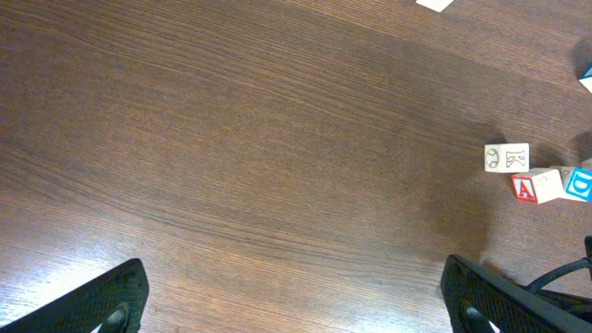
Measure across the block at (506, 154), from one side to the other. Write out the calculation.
True span ≈ 3.0 cm
Opposite edges: (506, 143), (506, 172)
Span in the image = 172 - 143 = 29 px
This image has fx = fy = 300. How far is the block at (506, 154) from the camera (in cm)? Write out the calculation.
Depth = focal length * true span / span in the image = 300 * 3.0 / 29 = 31.0 cm
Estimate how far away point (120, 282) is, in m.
0.081
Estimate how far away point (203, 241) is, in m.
0.328
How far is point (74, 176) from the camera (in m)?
0.318
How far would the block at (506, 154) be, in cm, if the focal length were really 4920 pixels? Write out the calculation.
Depth = focal length * true span / span in the image = 4920 * 3.0 / 29 = 509.0 cm
